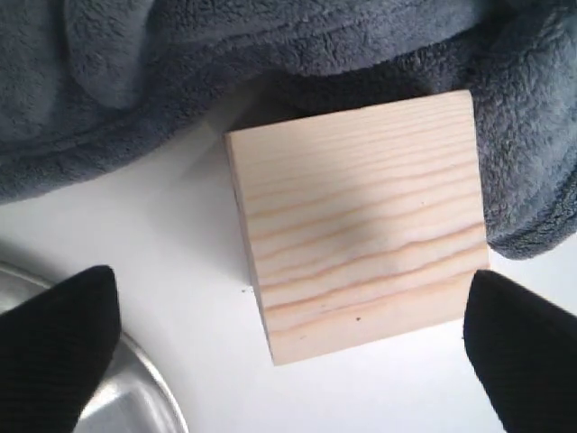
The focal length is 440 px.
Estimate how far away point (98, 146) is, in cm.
19.2
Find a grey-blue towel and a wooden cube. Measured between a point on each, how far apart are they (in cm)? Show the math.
Grey-blue towel: pixel (181, 81), depth ≈ 17.9 cm
Wooden cube: pixel (361, 226), depth ≈ 14.1 cm
Difference across the image ≈ 8.6 cm
Depth difference = 17.9 − 14.1 = 3.8 cm
Total distance = √(difference across the image² + depth difference²) = √(8.6² + 3.8²) = 9.4 cm
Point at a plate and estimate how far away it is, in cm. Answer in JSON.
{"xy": [151, 397], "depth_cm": 21.4}
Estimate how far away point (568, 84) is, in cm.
15.8
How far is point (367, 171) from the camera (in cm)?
14.0
